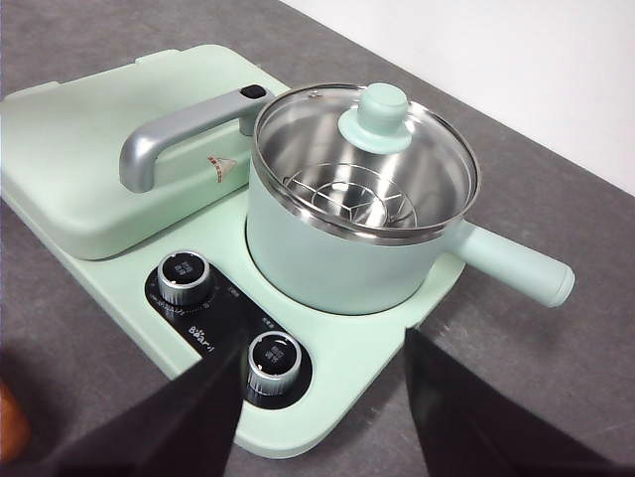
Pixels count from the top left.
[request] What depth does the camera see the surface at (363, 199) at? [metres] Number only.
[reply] 0.363
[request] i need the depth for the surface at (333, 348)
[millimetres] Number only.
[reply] 301
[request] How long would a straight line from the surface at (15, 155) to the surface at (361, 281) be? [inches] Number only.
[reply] 10.2
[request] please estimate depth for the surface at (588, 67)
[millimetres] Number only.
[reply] 567
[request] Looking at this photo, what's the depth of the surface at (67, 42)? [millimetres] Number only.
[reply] 583
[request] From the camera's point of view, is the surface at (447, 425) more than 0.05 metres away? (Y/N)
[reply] Y
